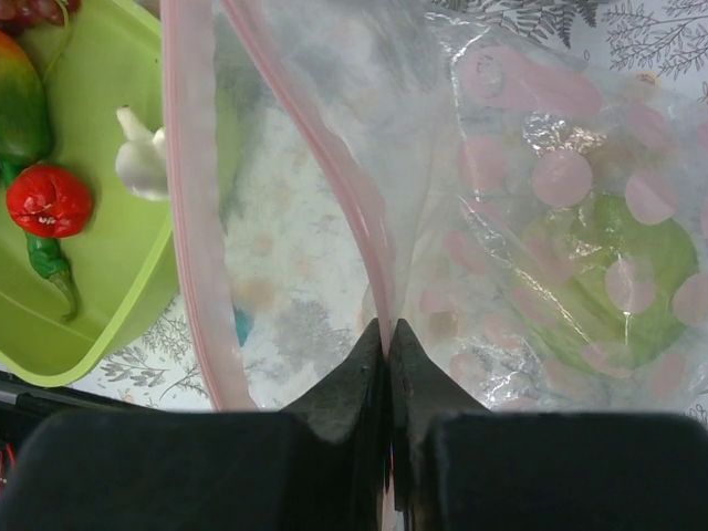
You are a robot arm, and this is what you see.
Q: The spot at x=434, y=403 is how far from the camera? A rough figure will do.
A: about 8 cm
Q: The spot at x=654, y=408 is how far from the camera? A rough figure will do.
A: about 29 cm
Q: The spot at x=49, y=179 is how far from the camera? A rough figure will do.
A: about 41 cm
Q: The spot at x=512, y=277 is how far from the camera? A rough figure will do.
A: about 31 cm
Q: The spot at x=319, y=368 is how far from the camera? A rough figure will do.
A: about 37 cm
Q: The spot at x=101, y=72 is how far from the camera? A rough figure will do.
A: about 44 cm
